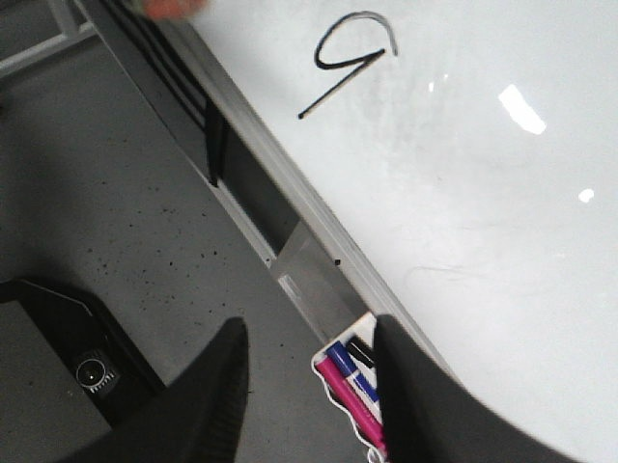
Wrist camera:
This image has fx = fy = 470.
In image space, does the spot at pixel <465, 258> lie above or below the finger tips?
The spot at pixel <465, 258> appears above the finger tips in the picture.
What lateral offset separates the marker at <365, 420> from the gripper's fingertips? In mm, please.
Lining my fingers up with the marker at <365, 420> takes a sideways move of 50 millimeters right.
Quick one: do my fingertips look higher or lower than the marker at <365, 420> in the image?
In the image, the fingertips appear higher than the marker at <365, 420>.
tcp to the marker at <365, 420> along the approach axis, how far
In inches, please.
The fingertips would come level with the marker at <365, 420> after a forward move of 9.2 inches.
